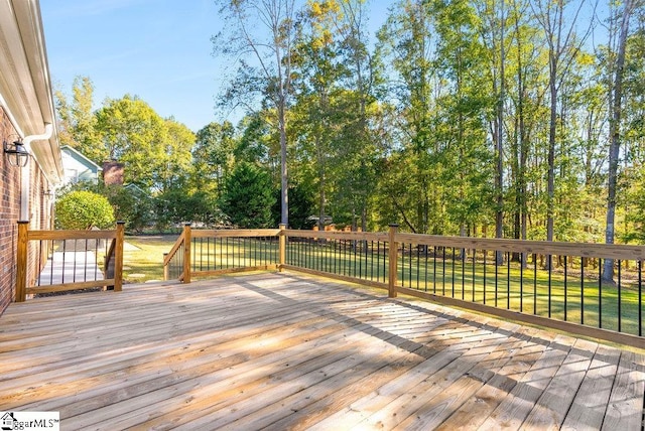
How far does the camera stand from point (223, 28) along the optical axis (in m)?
13.0

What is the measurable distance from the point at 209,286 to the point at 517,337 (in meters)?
4.05

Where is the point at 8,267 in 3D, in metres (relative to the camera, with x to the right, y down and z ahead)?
(-3.46, 0.57, 3.62)

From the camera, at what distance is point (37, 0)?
202cm

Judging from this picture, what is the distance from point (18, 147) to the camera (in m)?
3.66

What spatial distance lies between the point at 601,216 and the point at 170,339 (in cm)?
1715

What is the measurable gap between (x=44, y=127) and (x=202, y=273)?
302cm

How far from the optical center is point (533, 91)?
1285 cm

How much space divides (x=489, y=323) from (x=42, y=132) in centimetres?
642

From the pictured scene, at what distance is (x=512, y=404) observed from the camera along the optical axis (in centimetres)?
186

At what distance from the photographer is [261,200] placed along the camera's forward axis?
18.5m

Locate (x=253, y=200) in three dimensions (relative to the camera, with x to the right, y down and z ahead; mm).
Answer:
(-3833, -811, 18281)

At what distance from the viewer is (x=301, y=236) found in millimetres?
5715

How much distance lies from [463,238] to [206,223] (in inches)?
767

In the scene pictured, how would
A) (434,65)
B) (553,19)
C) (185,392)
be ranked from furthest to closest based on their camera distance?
1. (434,65)
2. (553,19)
3. (185,392)

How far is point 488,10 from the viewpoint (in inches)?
457

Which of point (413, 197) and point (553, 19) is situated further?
point (413, 197)

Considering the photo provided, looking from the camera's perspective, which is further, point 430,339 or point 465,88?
point 465,88

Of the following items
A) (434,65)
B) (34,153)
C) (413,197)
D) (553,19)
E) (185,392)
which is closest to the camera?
(185,392)

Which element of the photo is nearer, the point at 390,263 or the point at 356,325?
the point at 356,325

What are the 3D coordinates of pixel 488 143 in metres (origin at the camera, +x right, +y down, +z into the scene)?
(6.29, -2.73, 12.49)

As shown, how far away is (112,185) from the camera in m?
17.9

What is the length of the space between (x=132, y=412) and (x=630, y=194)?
39.4 feet
